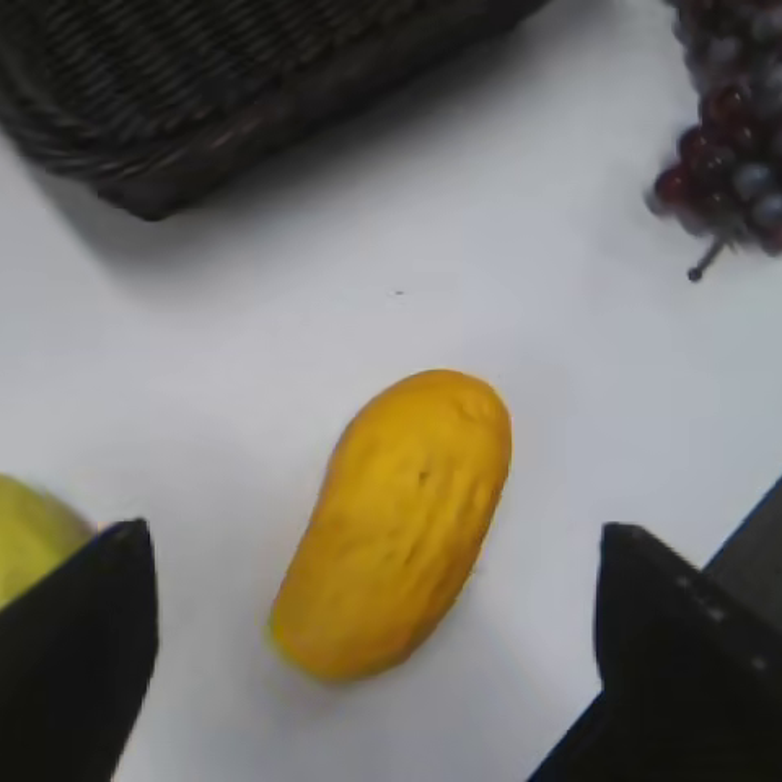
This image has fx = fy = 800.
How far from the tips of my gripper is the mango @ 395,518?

Approx. 5.1 inches

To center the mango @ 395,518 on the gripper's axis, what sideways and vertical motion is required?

Right: 0.3 inches, then down: 2.3 inches

